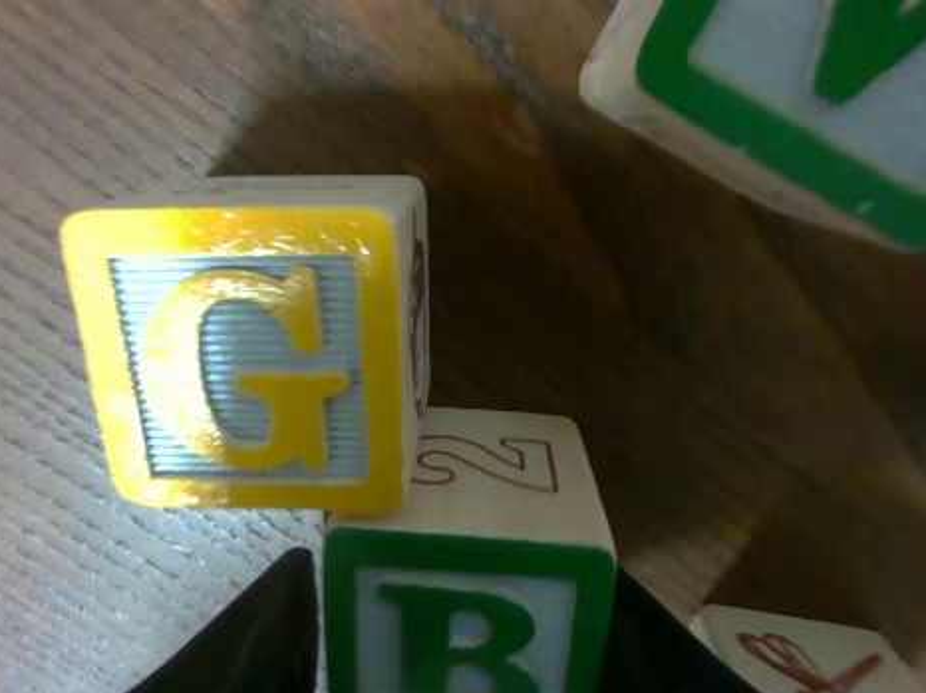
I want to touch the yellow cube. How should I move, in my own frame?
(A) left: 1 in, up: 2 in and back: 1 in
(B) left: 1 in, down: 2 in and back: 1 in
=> A
